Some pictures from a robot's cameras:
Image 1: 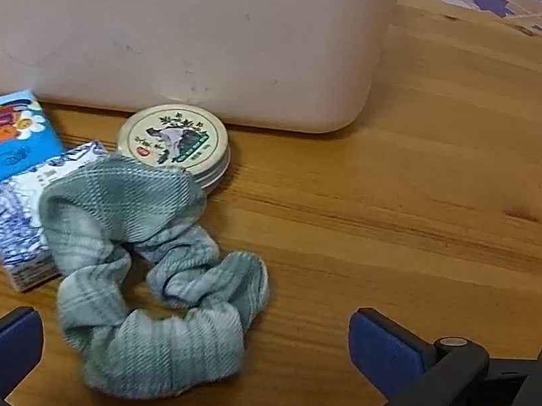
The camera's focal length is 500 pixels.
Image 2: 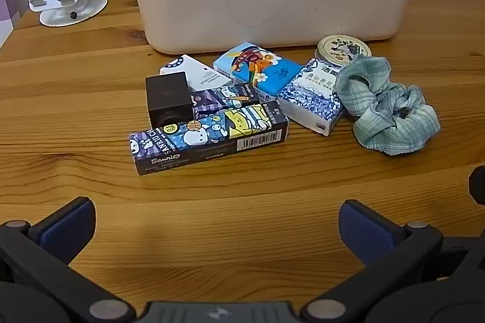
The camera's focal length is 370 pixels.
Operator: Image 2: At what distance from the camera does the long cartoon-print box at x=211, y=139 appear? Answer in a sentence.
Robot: The range from the camera to the long cartoon-print box at x=211, y=139 is 25.0 centimeters.
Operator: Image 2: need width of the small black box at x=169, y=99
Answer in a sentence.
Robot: Edge to edge, the small black box at x=169, y=99 spans 3.2 centimeters.
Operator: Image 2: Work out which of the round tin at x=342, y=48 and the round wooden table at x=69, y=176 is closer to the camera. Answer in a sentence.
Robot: Weighing the round tin at x=342, y=48 against the round wooden table at x=69, y=176 for camera distance, the nearer is the round wooden table.
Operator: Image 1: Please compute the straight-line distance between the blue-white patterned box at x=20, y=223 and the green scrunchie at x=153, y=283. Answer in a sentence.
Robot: The blue-white patterned box at x=20, y=223 and the green scrunchie at x=153, y=283 are 6.1 centimeters apart.
